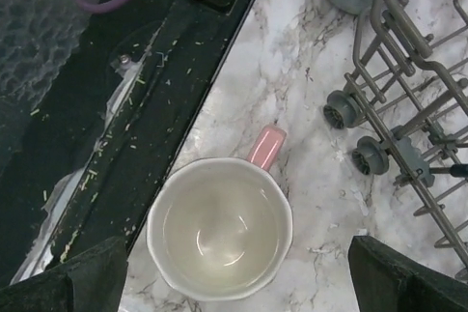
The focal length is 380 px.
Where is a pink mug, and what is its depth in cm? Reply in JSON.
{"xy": [220, 215], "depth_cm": 32.4}
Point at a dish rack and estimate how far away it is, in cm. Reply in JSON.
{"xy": [406, 43], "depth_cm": 20.2}
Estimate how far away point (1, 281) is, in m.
0.305
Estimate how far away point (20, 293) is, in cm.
9.0
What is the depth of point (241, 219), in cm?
32.7
